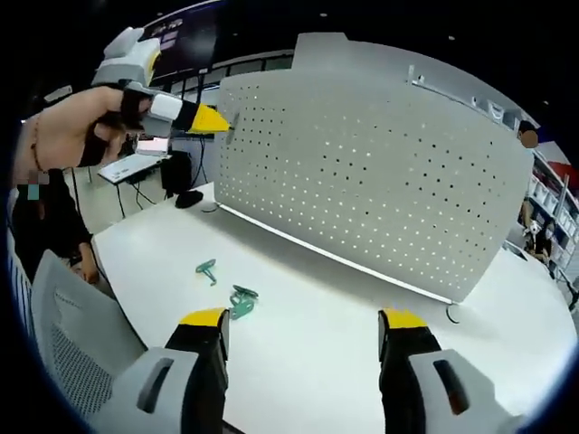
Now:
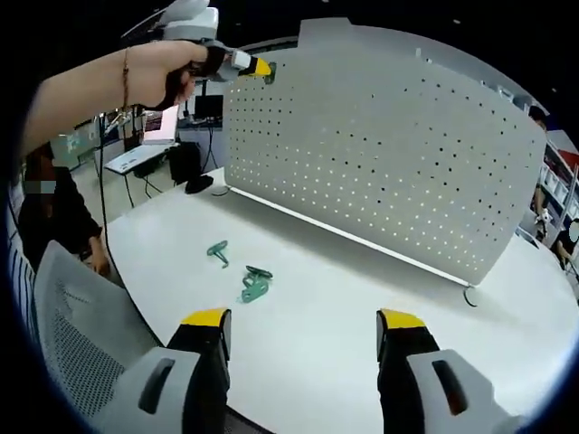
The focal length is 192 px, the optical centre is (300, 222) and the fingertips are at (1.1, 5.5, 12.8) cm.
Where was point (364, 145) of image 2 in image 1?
[348, 170]
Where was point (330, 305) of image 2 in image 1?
[313, 323]
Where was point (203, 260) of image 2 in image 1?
[191, 277]
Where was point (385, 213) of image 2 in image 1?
[369, 236]
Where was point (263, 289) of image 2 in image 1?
[249, 308]
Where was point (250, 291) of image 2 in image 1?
[236, 309]
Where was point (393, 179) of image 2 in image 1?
[377, 204]
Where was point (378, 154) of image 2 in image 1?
[362, 178]
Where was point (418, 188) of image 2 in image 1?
[402, 212]
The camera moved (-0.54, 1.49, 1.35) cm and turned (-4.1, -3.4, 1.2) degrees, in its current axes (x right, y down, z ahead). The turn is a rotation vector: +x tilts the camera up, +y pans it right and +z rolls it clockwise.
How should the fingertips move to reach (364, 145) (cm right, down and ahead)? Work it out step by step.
Same point in image 1: (348, 170)
Lens distortion: small
Without the rotation = (348, 170) rotated by (4.1, 3.4, -1.2) degrees = (360, 153)
Parallax in y = 153 - 145 = 8 px, too small to triangulate
Estimated depth ≈ 29.5 cm
Right of the camera ≈ 10.8 cm
Down from the camera ≈ -13.1 cm
Offset = (right, down, depth) - fingertips = (10.8, -13.1, 29.5) - (1.1, 5.5, 12.8) = (9.7, -18.6, 16.7) cm
Between the fingers? no
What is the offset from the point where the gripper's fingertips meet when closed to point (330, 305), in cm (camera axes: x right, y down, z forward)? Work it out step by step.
Same point in image 1: (313, 323)
Lens distortion: small
Without the rotation = (313, 323) rotated by (4.1, 3.4, -1.2) degrees = (326, 306)
Parallax in x = 326 - 330 = -4 px, too small to triangulate
Estimated depth ≈ 26.0 cm
Right of the camera ≈ 4.4 cm
Down from the camera ≈ 12.2 cm
Offset = (right, down, depth) - fingertips = (4.4, 12.2, 26.0) - (1.1, 5.5, 12.8) = (3.3, 6.7, 13.2) cm
Between the fingers? no
